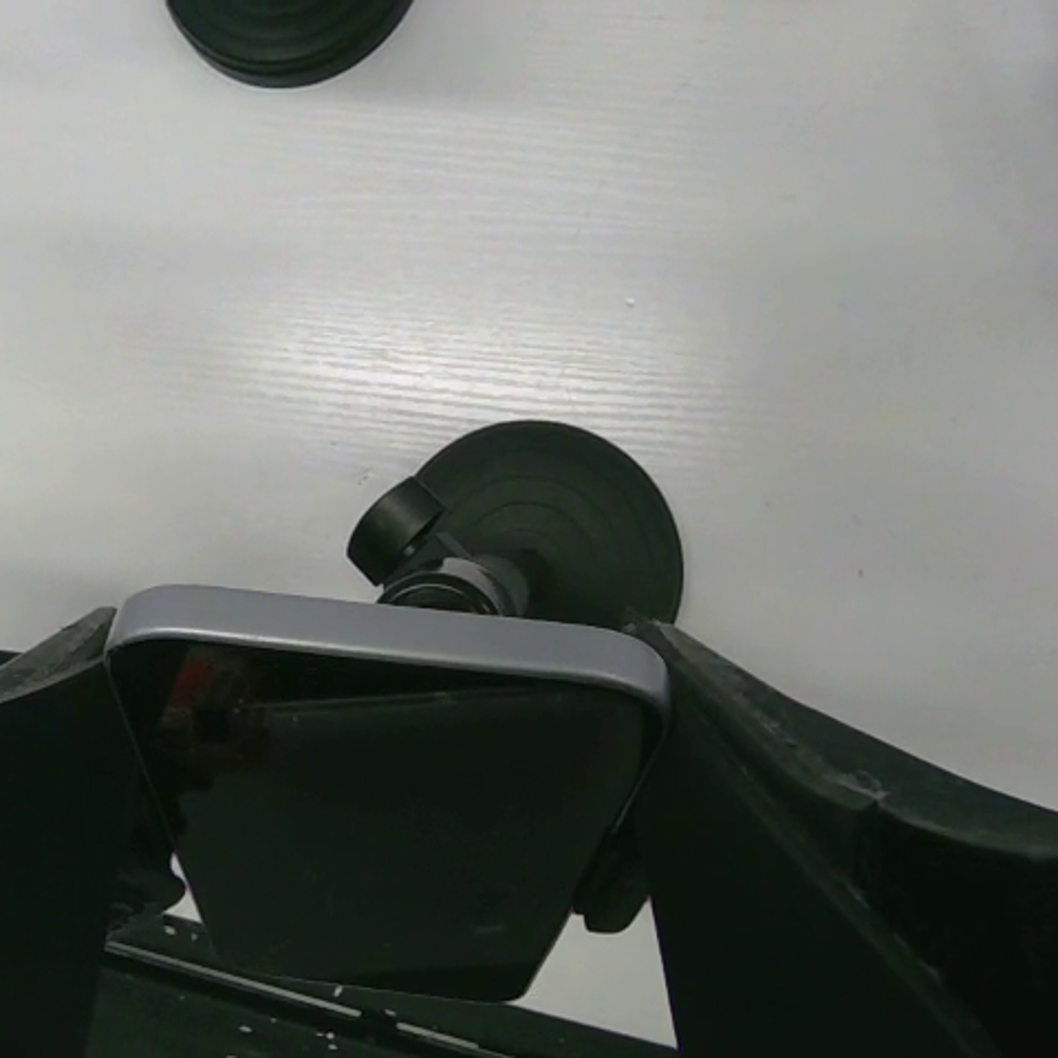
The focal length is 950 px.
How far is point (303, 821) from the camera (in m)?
0.130
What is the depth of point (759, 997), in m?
0.093
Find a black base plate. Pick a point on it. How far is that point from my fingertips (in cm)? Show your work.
Where the fingertips would meet: at (386, 641), depth ≈ 14.9 cm
Black base plate: at (556, 505), depth ≈ 35.4 cm
Forward = object depth - fingertip depth = 35.4 - 14.9 = 20.5 cm
Right of the fingertips ≈ 6.0 cm
Down from the fingertips ≈ -2.5 cm
Total distance = sqrt(forward^2 + right^2 + down^2) = sqrt(20.5^2 + 6.0^2 + (-2.5)^2) = 21.5 cm
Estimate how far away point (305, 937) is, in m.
0.153
